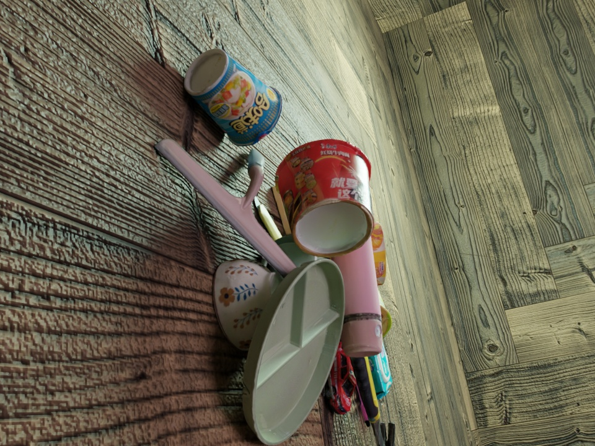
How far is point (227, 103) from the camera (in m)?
0.71
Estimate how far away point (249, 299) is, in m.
0.66
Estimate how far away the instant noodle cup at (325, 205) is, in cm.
76.9
